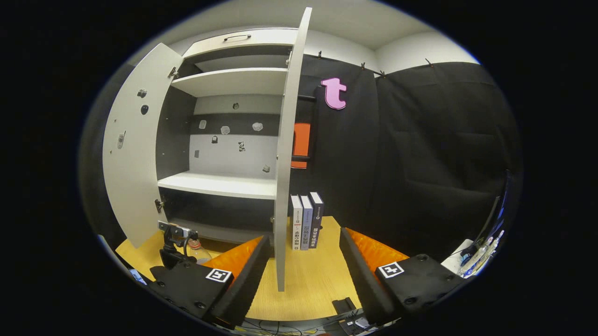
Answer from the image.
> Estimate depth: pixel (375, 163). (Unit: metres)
Close to 1.011 metres.
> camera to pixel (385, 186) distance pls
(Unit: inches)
The camera is 36.9 inches from pixel (385, 186).
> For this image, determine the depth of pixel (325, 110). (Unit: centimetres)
89.8 centimetres.
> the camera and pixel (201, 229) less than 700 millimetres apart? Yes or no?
yes
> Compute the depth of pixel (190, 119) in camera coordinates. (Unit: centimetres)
Approximately 56.5 centimetres.
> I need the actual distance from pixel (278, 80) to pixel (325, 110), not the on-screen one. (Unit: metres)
About 0.499 metres apart.
